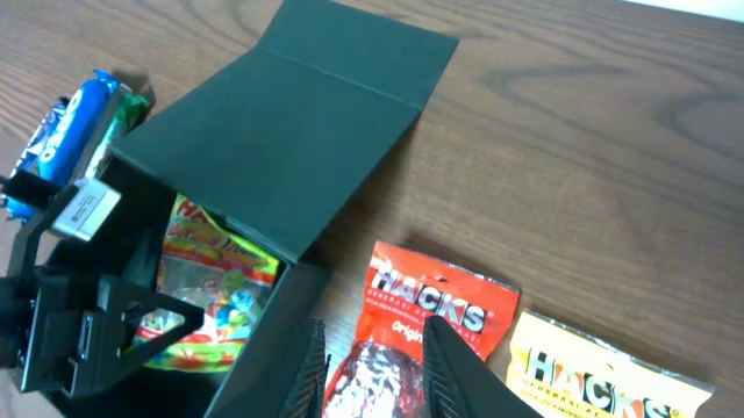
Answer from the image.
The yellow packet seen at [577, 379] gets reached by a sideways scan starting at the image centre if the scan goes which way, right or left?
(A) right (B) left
A
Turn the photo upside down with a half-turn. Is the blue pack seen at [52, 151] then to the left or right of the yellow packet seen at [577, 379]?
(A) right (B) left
A
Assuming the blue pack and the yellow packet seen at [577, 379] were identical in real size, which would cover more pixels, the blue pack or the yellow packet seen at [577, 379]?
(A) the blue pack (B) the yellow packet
B
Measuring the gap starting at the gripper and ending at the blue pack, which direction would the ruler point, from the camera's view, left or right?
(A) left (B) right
A
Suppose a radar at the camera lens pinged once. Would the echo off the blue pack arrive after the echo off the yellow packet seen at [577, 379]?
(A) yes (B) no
A
